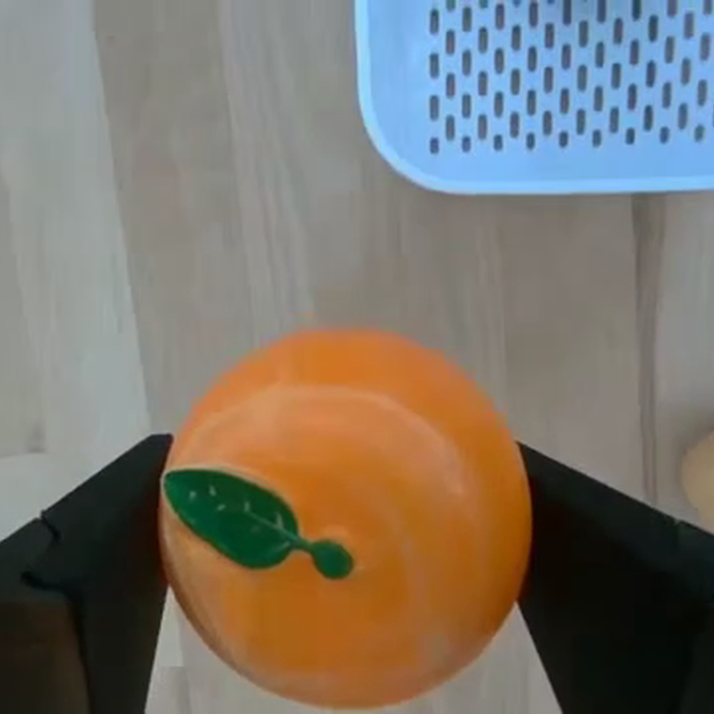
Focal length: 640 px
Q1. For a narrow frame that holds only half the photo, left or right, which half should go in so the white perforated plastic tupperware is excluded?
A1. Left.

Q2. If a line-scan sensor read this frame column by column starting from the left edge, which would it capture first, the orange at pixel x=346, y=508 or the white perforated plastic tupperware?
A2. The orange.

